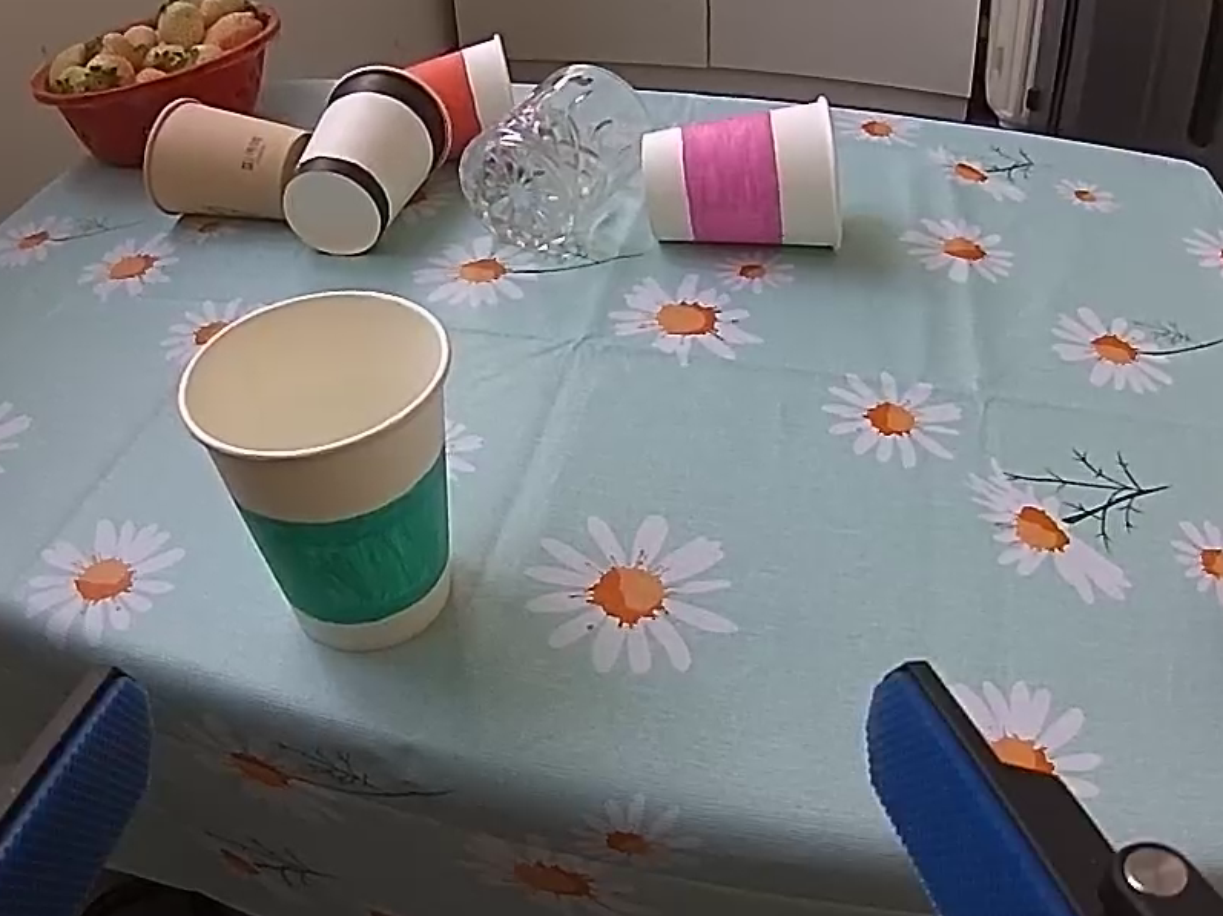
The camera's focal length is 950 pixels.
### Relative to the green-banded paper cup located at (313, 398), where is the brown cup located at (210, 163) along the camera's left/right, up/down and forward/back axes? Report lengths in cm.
left 10.4, up 13.6 and forward 21.0

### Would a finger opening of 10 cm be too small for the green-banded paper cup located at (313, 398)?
No

